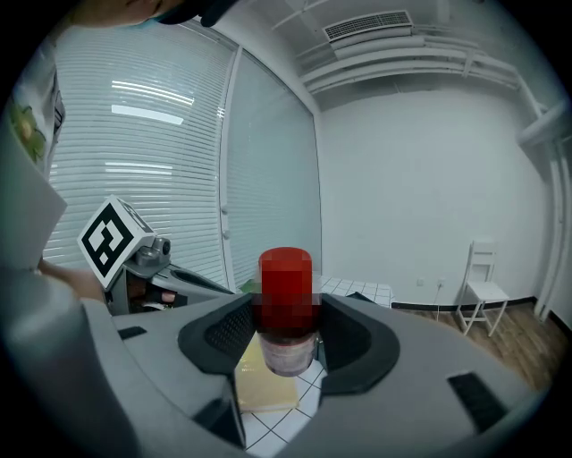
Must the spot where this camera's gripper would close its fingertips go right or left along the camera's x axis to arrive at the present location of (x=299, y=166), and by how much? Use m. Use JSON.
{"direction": "right", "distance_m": 0.113}

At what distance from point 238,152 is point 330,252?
130.8 centimetres

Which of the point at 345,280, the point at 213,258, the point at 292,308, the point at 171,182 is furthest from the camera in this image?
the point at 345,280

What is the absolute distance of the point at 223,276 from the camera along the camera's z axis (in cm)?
55.4

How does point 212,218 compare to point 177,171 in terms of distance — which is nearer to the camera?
point 177,171

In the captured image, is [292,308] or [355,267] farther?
[355,267]

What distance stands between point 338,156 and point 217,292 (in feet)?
5.50

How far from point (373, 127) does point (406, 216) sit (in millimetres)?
1080

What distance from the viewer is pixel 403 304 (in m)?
1.21

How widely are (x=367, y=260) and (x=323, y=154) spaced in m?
1.32

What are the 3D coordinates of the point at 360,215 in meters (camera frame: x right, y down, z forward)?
(0.782, -0.142, 1.340)

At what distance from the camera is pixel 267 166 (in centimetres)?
78.9

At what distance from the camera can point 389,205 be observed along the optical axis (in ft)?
3.99

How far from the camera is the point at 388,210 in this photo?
1.22m

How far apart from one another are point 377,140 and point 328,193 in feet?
2.79

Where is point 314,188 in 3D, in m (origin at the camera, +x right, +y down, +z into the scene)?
(0.271, -0.408, 1.329)

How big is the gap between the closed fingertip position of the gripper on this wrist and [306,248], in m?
1.09

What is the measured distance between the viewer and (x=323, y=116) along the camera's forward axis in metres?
1.43

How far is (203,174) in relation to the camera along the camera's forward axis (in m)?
0.49

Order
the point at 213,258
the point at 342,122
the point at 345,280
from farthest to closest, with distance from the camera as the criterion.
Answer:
the point at 342,122
the point at 345,280
the point at 213,258

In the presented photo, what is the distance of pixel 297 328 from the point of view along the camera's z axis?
8.8 centimetres

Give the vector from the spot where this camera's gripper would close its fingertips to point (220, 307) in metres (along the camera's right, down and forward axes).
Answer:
(-0.035, -0.004, -0.034)

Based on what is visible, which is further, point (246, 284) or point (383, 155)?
point (383, 155)

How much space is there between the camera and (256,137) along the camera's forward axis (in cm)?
70.7

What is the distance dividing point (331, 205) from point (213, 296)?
4.826ft

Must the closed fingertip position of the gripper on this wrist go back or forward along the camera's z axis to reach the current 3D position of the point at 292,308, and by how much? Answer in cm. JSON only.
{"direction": "back", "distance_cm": 1.9}

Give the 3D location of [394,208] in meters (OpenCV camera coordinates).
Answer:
(1.123, -0.205, 1.194)
